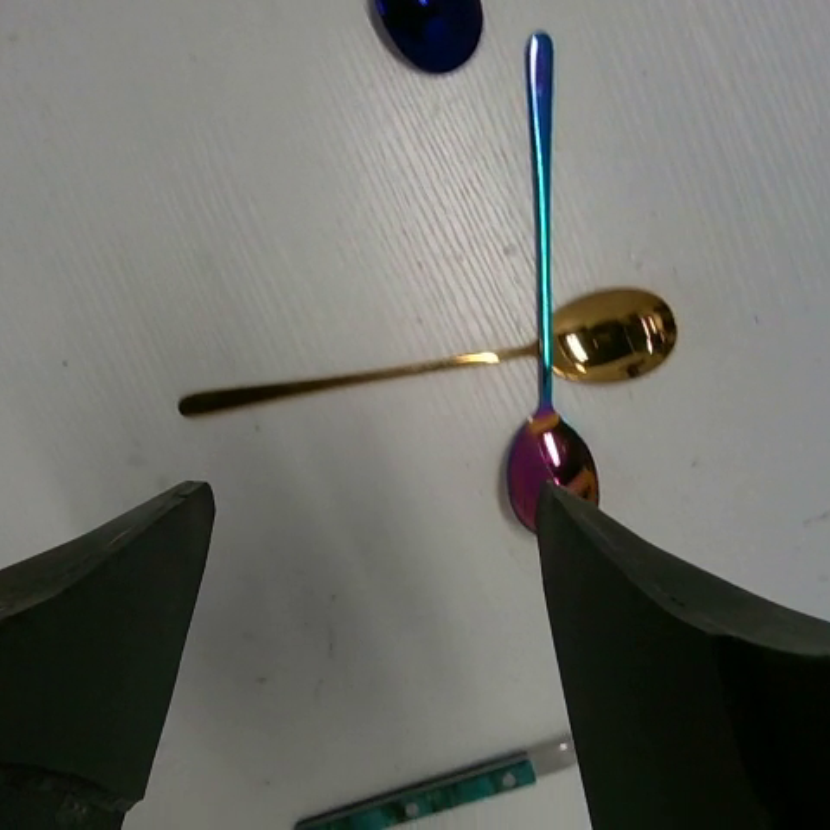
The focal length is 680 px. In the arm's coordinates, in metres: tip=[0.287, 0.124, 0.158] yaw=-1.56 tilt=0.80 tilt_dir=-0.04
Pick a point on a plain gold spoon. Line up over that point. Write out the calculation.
Plain gold spoon: at (369, 374)
Where the gripper would land: (369, 432)
Gap right in the picture ~ -0.001 m
Gap up in the picture ~ 0.025 m
Picture right, in the arm's axes = (cos(yaw), sin(yaw)) = (cos(-1.56), sin(-1.56)) = (0.011, -1.000)
Picture up, in the arm's axes = (-sin(yaw), cos(yaw)) = (1.000, 0.011)
Move = gap right * picture right + gap up * picture up = -0.001 * (0.011, -1.000) + 0.025 * (1.000, 0.011) = (0.025, 0.001) m
Target = tip + move = (0.287, 0.124) + (0.025, 0.001) = (0.312, 0.125) m
Distance to move = sqrt(0.025**2 + 0.001**2) = 0.025 m
Lined up to begin with (within 0.02 m)? 0.025 >= 0.02, so no
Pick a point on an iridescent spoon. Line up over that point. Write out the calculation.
Iridescent spoon: at (540, 227)
Where the gripper would land: (369, 432)
Gap right in the picture ~ 0.072 m
Gap up in the picture ~ 0.087 m
Picture right, in the arm's axes = (cos(yaw), sin(yaw)) = (cos(-1.56), sin(-1.56)) = (0.011, -1.000)
Picture up, in the arm's axes = (-sin(yaw), cos(yaw)) = (1.000, 0.011)
Move = gap right * picture right + gap up * picture up = 0.072 * (0.011, -1.000) + 0.087 * (1.000, 0.011) = (0.088, -0.071) m
Target = tip + move = (0.287, 0.124) + (0.088, -0.071) = (0.375, 0.053) m
Distance to move = sqrt(0.088**2 + (-0.071)**2) = 0.113 m
Lined up to begin with (within 0.02 m)? 0.113 >= 0.02, so no
